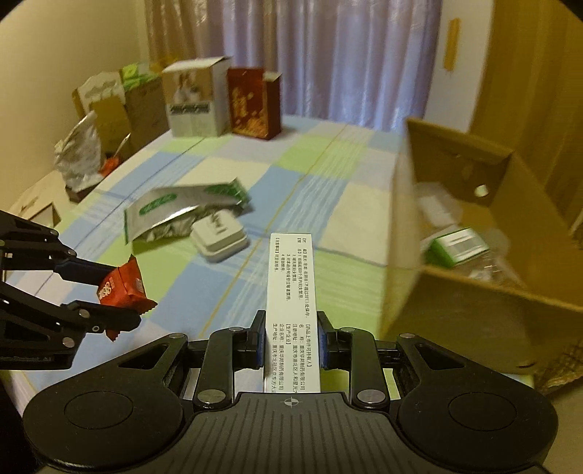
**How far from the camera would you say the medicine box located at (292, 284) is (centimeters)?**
13.6 centimeters

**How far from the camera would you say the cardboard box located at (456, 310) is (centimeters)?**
17.1 centimeters

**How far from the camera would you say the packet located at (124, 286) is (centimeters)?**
16.3 centimeters

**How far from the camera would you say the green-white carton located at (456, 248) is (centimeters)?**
18.6 centimeters

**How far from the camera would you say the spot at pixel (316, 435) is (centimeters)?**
4.4 centimeters

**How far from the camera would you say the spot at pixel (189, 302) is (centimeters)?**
29.1 centimeters

